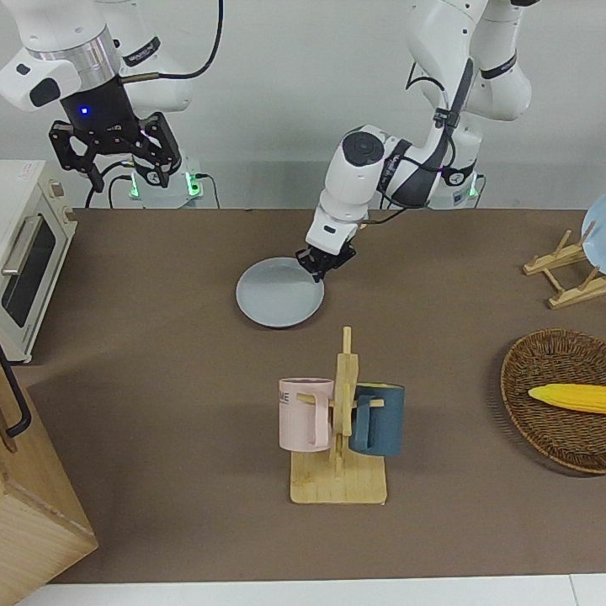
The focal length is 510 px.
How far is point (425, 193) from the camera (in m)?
0.894
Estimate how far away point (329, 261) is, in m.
1.051
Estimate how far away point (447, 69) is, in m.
0.839
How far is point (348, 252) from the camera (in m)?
1.061
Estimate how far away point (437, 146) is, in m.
0.877
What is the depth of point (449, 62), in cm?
83.4
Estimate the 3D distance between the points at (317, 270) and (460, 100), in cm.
41.6
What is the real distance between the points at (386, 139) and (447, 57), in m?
0.156
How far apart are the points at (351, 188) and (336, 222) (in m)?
0.084
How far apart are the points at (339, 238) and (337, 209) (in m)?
0.052
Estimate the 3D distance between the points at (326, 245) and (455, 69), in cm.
35.4
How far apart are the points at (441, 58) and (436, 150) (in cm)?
14.2
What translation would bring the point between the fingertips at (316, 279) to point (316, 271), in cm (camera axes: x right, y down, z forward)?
-0.2, -1.4, -4.2
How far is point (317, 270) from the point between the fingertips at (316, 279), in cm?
5.1
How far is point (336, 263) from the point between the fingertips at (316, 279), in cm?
6.7
